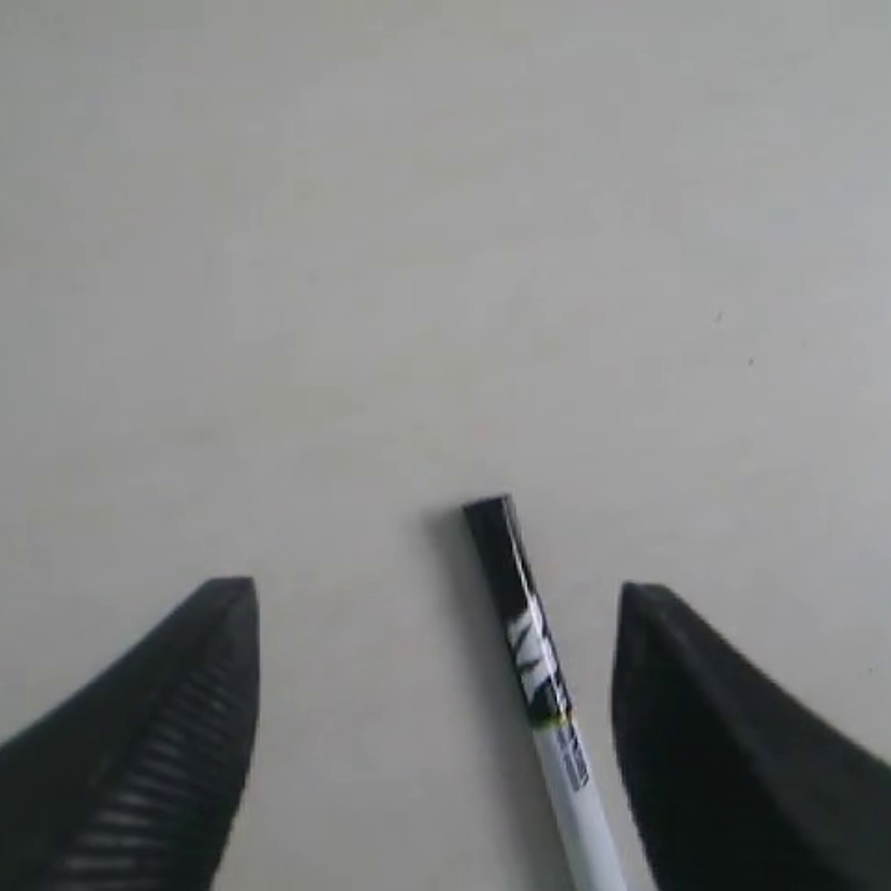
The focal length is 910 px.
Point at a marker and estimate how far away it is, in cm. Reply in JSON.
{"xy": [492, 524], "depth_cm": 30.0}
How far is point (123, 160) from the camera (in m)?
0.321
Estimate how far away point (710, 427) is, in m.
0.325
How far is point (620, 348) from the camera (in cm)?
32.7
